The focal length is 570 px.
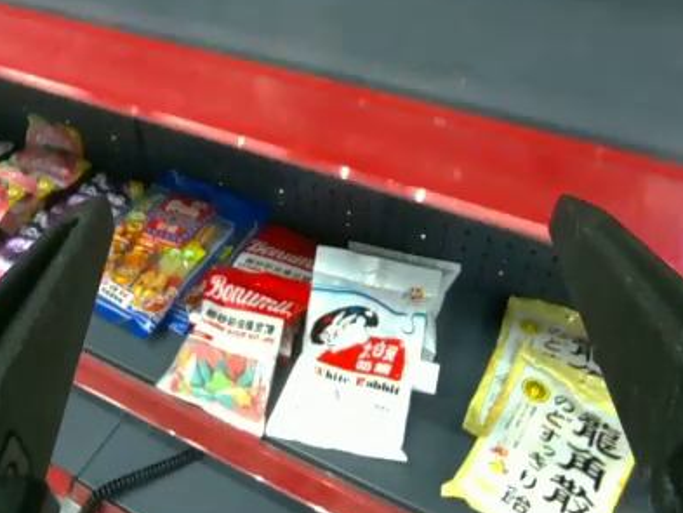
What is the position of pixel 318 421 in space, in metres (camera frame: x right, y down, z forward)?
(-0.023, 0.162, 0.571)

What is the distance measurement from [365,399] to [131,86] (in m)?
0.392

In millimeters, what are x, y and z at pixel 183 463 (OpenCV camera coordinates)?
(-265, 346, 953)

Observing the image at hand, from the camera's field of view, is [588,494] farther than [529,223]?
Yes

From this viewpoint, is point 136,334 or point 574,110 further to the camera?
point 136,334

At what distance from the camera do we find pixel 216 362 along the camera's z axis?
59.7 cm

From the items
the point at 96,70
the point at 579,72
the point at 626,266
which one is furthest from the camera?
the point at 96,70

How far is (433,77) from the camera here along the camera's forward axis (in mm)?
243

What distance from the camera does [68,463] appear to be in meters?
0.952

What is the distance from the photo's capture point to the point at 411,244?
73.0 cm

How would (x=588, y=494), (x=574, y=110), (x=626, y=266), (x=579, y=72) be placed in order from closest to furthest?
(x=626, y=266) → (x=574, y=110) → (x=579, y=72) → (x=588, y=494)

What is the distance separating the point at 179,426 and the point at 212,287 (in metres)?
0.153

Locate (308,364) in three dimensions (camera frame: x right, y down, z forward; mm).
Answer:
(-35, 110, 593)

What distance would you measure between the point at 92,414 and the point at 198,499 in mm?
251

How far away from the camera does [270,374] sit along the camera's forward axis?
58.7 centimetres

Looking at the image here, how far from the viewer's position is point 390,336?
0.607m

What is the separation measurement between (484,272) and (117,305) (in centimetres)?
43.2

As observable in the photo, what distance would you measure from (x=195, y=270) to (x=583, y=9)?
0.499 metres

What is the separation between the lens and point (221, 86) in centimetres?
26.4

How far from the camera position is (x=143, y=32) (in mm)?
271

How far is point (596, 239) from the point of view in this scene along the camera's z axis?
0.383 feet

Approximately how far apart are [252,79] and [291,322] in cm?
38.9

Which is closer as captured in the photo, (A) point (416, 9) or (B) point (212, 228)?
(A) point (416, 9)
